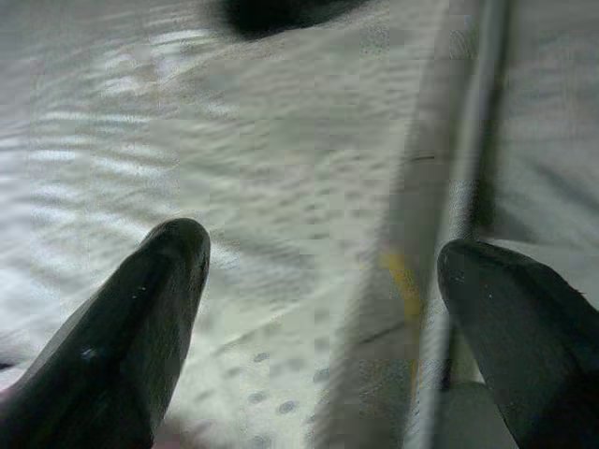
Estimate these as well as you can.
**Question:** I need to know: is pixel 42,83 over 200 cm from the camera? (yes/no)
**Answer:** no

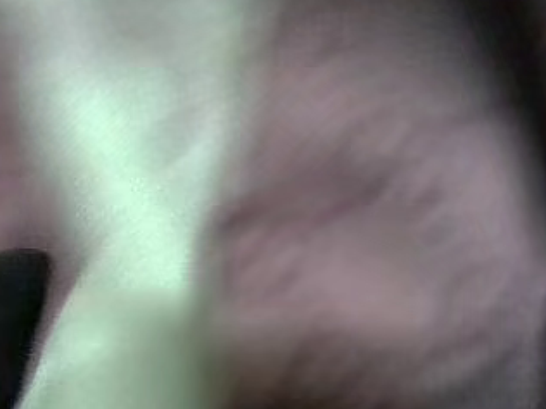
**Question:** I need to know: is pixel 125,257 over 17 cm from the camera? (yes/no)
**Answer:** no

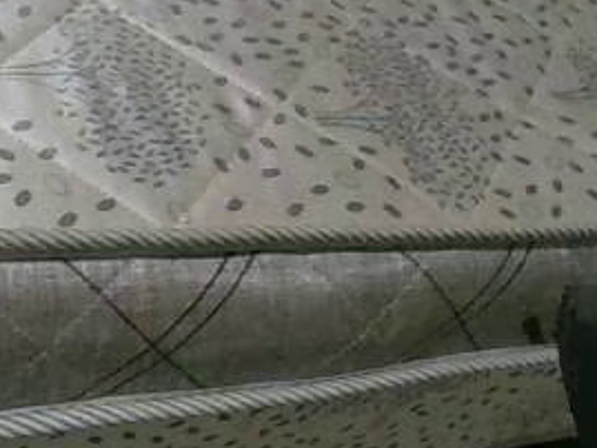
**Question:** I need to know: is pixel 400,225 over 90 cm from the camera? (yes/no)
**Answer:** no

